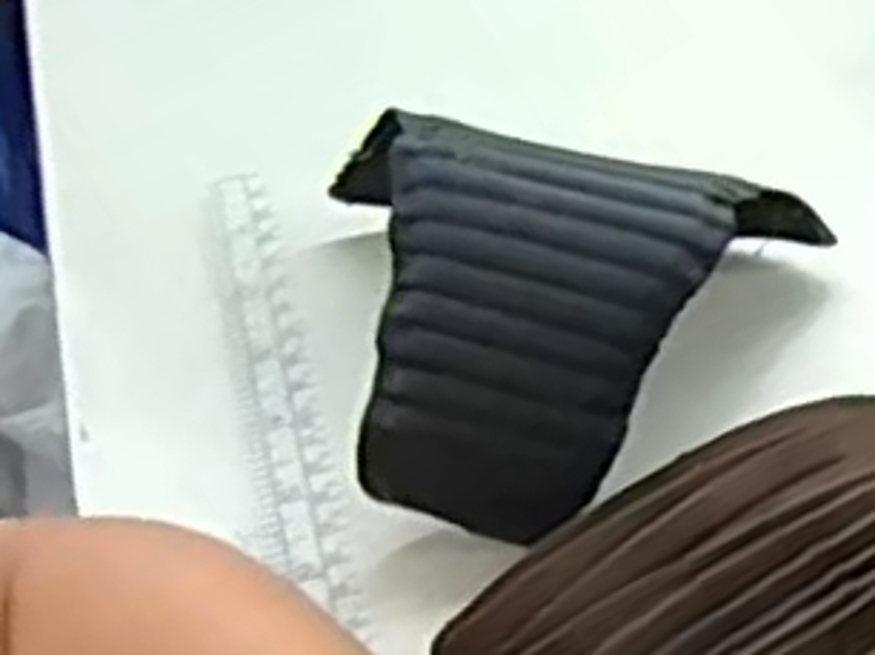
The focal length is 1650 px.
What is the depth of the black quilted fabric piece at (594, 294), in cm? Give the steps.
Endpoints: (330, 197), (805, 201)
Actual span ≈ 13.5 cm
Apparent span = √((805 − 330)² + (201 − 197)²) = 475 px
Distance from the camera = focal length × actual span / apparent span = 1650 × 13.5 / 475 = 46.9 cm
